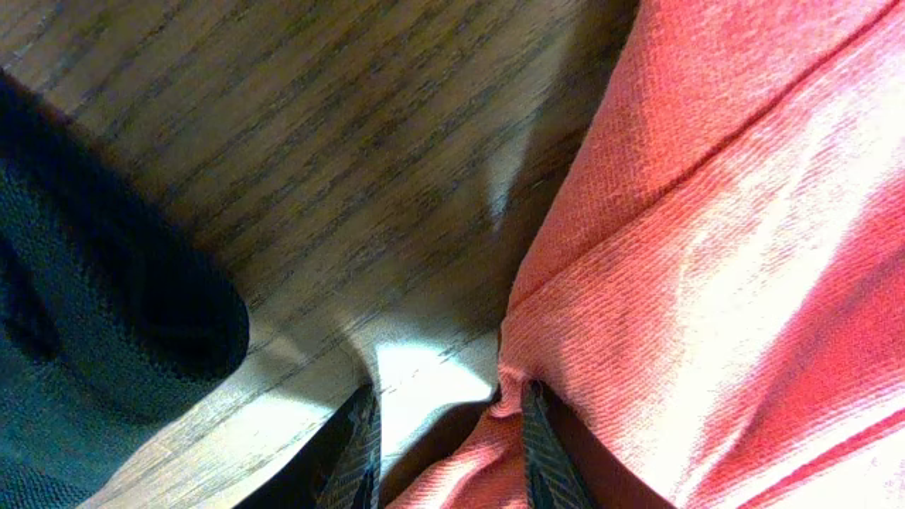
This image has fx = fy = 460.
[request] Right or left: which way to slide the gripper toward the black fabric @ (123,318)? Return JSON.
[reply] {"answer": "left"}
